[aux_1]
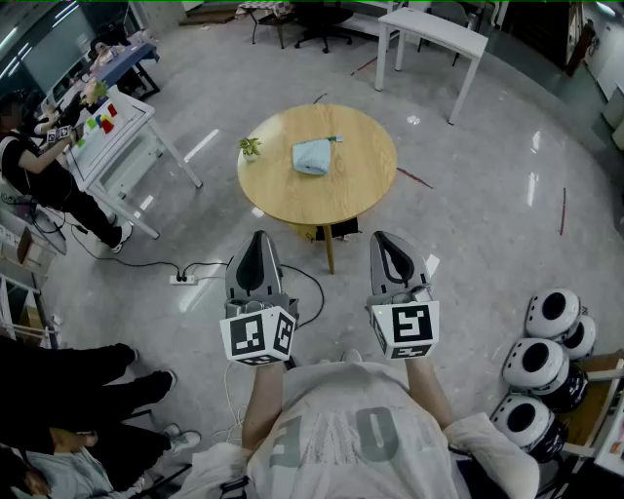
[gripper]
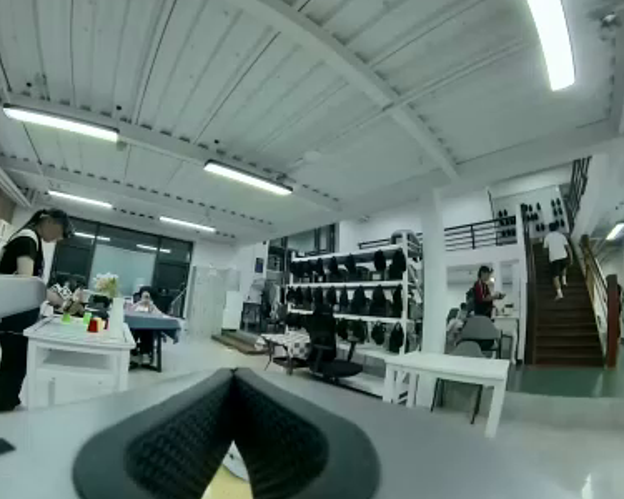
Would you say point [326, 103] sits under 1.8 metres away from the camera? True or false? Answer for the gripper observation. False
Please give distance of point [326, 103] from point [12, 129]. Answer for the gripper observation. About 4.06 metres
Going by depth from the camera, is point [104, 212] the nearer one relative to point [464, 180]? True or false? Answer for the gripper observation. False
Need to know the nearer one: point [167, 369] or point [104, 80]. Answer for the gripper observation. Point [104, 80]
